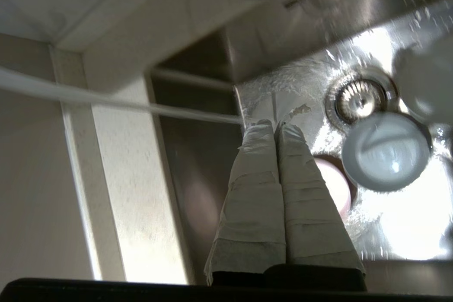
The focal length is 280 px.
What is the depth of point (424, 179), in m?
0.43
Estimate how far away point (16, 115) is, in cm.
43.3
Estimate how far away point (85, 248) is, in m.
0.47
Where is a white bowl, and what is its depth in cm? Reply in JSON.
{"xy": [386, 147], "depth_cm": 44.9}
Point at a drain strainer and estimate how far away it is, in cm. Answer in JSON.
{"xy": [361, 95], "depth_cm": 46.8}
